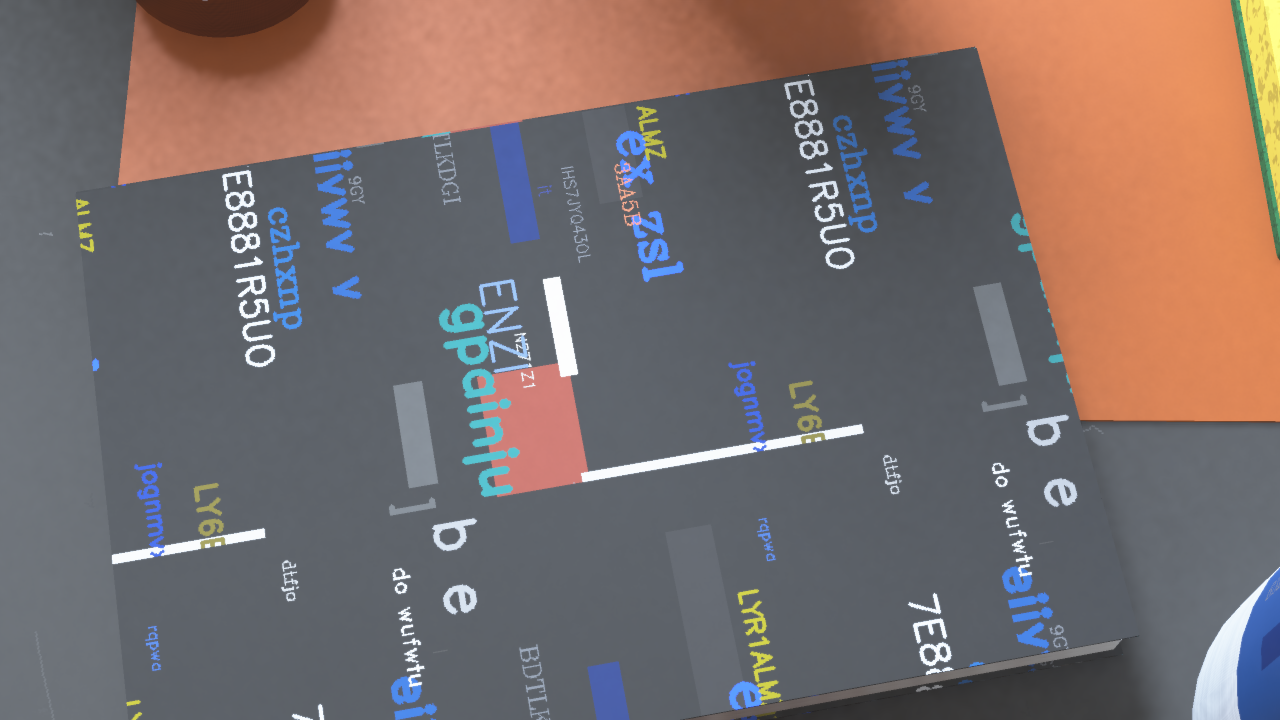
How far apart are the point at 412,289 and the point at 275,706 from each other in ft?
0.35

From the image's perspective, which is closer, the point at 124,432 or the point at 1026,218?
the point at 124,432

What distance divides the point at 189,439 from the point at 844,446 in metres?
0.16

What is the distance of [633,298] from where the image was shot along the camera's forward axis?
52.8 cm

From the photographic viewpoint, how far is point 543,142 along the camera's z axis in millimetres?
544

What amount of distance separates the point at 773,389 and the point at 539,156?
0.09m

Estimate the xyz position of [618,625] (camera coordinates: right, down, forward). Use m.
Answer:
(-0.005, 0.061, 0.498)

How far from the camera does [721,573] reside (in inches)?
19.79

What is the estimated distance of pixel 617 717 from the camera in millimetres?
490

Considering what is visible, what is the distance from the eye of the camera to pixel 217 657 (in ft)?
1.62

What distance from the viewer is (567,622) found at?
49.8 cm

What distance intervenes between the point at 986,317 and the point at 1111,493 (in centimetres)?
5.4

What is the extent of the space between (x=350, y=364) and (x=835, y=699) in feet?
0.46

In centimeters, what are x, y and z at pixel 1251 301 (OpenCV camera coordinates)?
(15.5, -1.5, 54.9)

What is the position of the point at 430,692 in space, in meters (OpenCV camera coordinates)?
(-0.048, 0.076, 0.492)

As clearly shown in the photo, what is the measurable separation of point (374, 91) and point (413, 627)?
15.2 centimetres

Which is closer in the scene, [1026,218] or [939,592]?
[939,592]

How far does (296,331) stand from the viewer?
20.64 inches

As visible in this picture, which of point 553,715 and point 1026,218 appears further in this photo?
point 1026,218

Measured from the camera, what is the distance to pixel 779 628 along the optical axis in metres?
0.50

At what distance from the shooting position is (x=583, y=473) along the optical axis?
511mm
